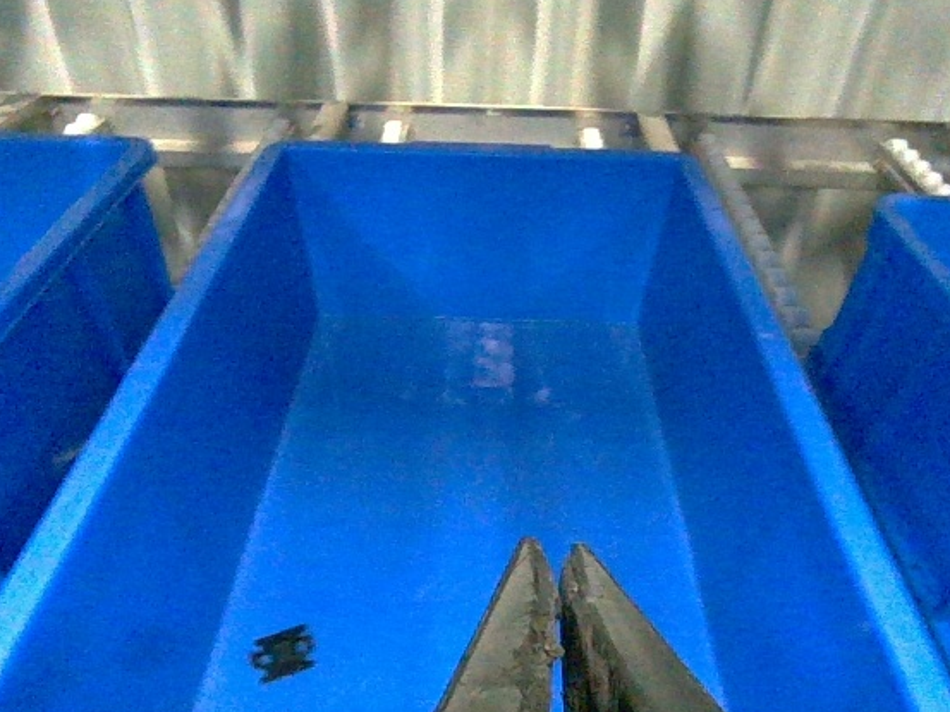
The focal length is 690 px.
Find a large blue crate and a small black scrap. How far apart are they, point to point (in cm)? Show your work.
Large blue crate: at (377, 661), depth ~ 40.6 cm
Small black scrap: at (284, 650), depth ~ 40.7 cm
Gap across the image ~ 5.6 cm
Depth gap = 40.7 - 40.6 = 0.1 cm
Distance = sqrt(gap across the image**2 + depth gap**2) = sqrt(5.6**2 + 0.1**2) = 5.6 cm
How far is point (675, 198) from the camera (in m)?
0.59
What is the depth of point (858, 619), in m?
0.27
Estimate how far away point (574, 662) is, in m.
0.08
